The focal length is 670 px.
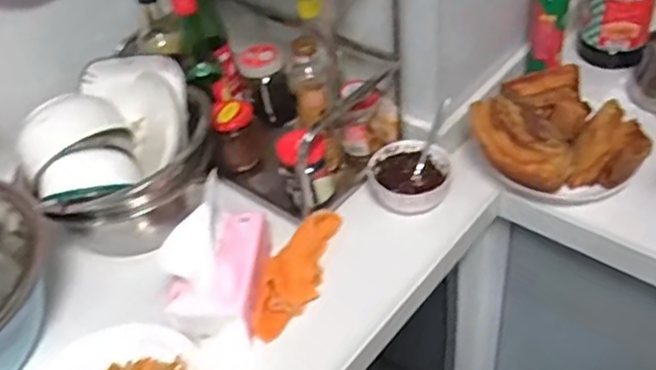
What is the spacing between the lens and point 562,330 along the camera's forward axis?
3.399 feet

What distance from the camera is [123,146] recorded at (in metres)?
0.896

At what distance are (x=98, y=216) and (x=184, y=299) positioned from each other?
0.654 ft

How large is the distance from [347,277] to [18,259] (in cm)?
46.6

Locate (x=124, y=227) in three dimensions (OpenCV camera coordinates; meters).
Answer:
(-0.267, 0.055, 0.872)

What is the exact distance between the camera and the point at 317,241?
0.844m

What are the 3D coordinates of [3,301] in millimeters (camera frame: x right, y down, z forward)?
(-371, 133, 763)

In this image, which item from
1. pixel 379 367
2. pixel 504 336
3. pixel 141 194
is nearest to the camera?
pixel 141 194

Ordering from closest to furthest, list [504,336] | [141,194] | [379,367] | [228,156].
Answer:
[141,194] < [228,156] < [504,336] < [379,367]

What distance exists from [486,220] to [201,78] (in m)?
0.476

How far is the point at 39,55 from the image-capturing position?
991 millimetres

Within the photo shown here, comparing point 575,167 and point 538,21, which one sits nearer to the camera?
point 575,167

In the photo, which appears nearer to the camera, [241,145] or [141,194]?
[141,194]

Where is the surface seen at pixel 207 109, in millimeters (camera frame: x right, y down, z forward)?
(-172, -107, 947)

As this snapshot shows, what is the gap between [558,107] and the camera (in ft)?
3.055

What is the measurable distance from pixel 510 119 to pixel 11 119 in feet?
2.355

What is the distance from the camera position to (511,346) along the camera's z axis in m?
1.120

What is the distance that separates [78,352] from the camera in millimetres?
775

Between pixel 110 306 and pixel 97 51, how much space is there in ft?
1.317

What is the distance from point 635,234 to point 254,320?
0.480 m

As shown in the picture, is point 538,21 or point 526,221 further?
point 538,21

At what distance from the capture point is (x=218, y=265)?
76.7cm

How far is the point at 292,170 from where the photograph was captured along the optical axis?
88.3cm
